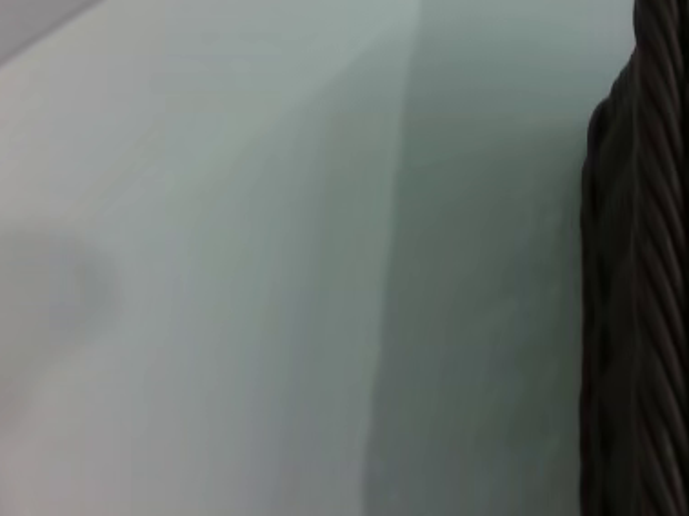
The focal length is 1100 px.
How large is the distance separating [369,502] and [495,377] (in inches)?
1.96

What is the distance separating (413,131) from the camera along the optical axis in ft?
1.087

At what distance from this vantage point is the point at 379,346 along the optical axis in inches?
12.06

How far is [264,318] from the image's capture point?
30.4cm

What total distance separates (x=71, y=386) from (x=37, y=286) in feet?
0.095

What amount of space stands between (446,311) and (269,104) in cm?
8.0

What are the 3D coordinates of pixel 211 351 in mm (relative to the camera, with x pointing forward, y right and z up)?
(298, -35, -25)

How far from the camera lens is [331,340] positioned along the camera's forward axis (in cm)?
30.5

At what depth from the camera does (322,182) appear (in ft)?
1.052

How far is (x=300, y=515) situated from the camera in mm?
286

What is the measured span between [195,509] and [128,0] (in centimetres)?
14.9

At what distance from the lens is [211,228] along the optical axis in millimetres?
310

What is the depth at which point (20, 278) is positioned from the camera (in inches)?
11.69

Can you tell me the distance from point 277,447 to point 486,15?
0.501 ft

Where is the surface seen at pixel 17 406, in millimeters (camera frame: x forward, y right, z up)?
(286, -82, -37)

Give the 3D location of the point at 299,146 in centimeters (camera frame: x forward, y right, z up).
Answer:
(32.3, -1.3, 3.3)

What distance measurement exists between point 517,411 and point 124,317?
109 mm

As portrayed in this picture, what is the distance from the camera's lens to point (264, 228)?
0.313m
